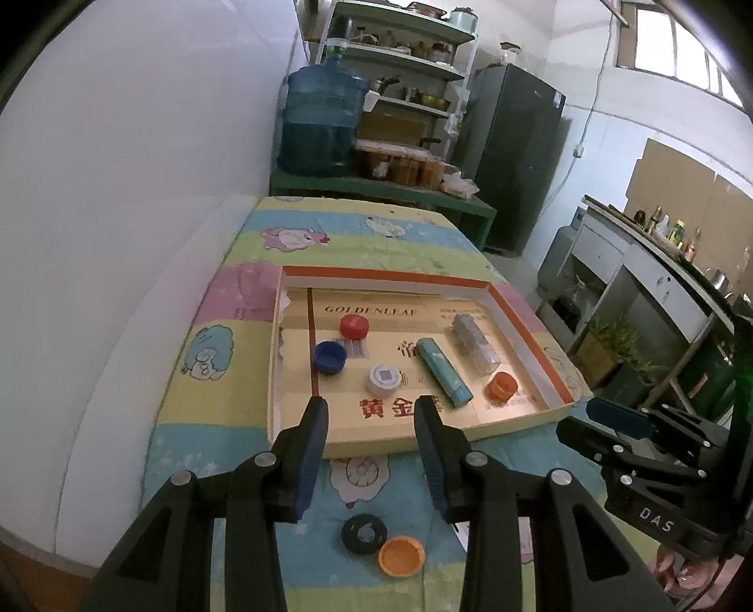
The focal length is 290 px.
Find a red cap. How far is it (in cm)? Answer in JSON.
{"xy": [354, 325], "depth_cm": 29.3}
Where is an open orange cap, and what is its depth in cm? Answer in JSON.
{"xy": [401, 555], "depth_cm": 14.8}
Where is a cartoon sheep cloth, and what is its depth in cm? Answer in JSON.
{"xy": [357, 225], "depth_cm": 56.1}
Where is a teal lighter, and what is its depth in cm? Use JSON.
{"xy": [445, 371], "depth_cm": 27.4}
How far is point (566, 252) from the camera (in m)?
1.343
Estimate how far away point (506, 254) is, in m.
2.174
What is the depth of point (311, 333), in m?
0.290
